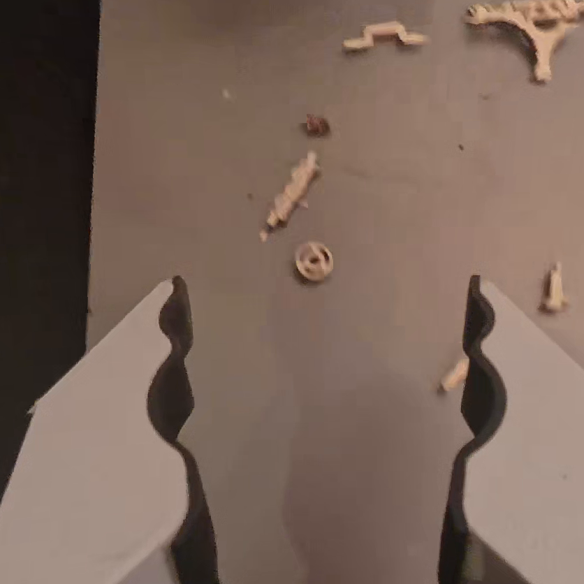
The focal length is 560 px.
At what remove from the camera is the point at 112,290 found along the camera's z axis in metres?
0.202

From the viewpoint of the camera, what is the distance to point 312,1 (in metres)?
0.242

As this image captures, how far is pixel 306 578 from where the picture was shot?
0.535 ft

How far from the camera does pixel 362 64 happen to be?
229 millimetres

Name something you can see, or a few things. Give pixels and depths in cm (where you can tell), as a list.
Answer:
- toothed stick (293, 189): 20.5 cm
- stepped strip (383, 30): 22.9 cm
- ring (314, 261)

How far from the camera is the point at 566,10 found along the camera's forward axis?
22.6 centimetres

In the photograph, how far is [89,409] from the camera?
90 mm

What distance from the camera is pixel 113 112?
0.229 meters

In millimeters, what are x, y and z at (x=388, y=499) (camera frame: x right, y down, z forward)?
(31, 66, 169)

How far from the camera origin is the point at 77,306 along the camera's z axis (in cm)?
20.4
